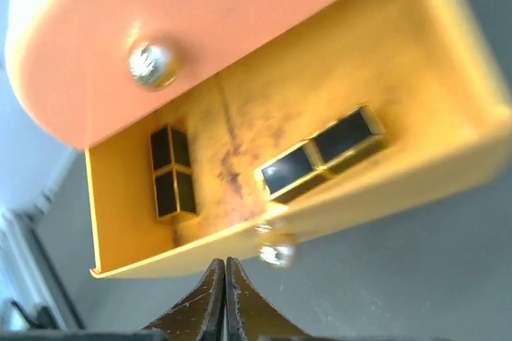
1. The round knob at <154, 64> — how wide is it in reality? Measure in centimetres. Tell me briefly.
I'd say 2 cm.
